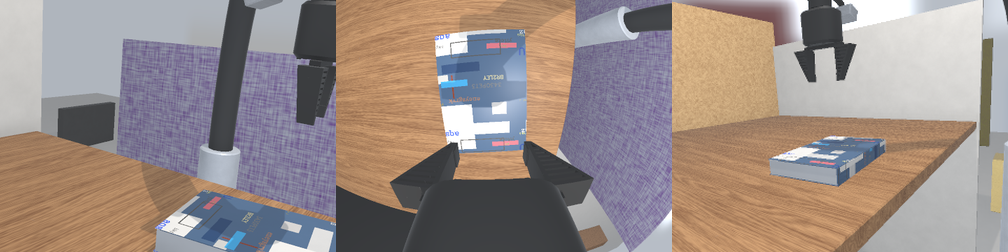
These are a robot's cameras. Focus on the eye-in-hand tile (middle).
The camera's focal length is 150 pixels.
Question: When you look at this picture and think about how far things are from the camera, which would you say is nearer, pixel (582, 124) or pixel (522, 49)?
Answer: Pixel (522, 49), by the look of it.

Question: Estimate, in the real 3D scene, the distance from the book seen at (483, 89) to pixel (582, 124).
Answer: That's roughly 26.5 inches.

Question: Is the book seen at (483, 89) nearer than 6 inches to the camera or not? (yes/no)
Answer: no

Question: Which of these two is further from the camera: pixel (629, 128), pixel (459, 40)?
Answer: The more distant is pixel (629, 128).

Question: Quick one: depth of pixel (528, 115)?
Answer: Roughly 12.3 inches.

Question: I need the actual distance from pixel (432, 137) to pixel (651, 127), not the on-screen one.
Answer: roughly 24.6 inches

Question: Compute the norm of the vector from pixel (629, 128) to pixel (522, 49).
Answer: Just about 19.0 inches.

